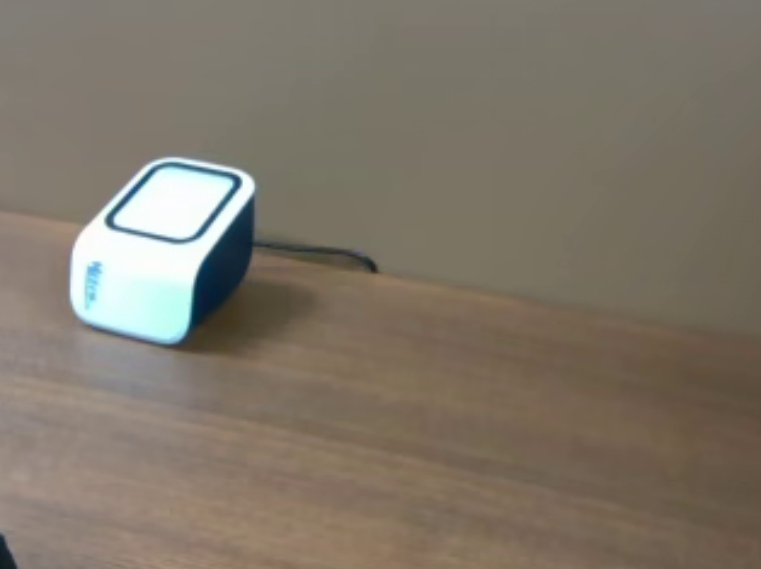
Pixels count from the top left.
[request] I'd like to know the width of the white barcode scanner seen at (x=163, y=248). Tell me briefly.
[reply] Just about 0.109 metres.
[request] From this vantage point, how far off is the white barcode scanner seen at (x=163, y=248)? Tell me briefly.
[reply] That's 0.496 metres.
